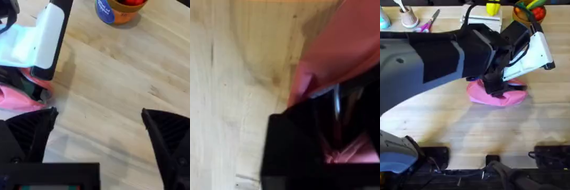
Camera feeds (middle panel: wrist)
The bag near (356, 36) is at a depth of 157 mm.
Going straight from the spot at (239, 106) to the bag near (356, 36) covers 179 mm.
The nearer to the camera, of the spot at (323, 8) and the spot at (239, 106), is the spot at (323, 8).
The z-distance from the camera to the spot at (295, 58) is 227 mm.
Comparing how far the spot at (327, 60) and the spot at (243, 86) are from the camera, the nearer is the spot at (327, 60).
The vector from the spot at (295, 58) to the spot at (327, 60) has a length of 66 mm.
Looking through the camera, the spot at (204, 14) is about 227 mm away.
The spot at (279, 31) has a depth from the camera of 218 mm.
